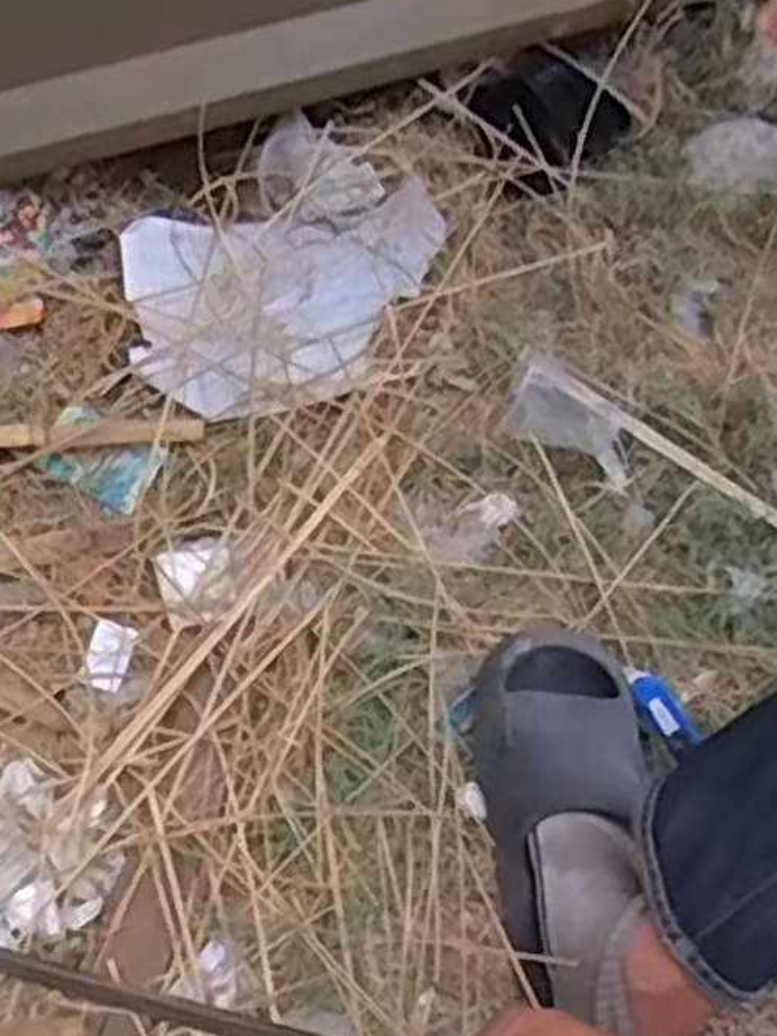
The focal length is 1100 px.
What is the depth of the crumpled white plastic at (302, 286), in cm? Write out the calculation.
Endpoints: (347, 149), (172, 399)
Actual span: about 25.7 cm
Apparent span = sqrt((347 - 172)^2 + (399 - 149)^2) = 305 px
Distance = focal length * actual span / apparent span = 1100 * 25.7 / 305 = 92.7 cm
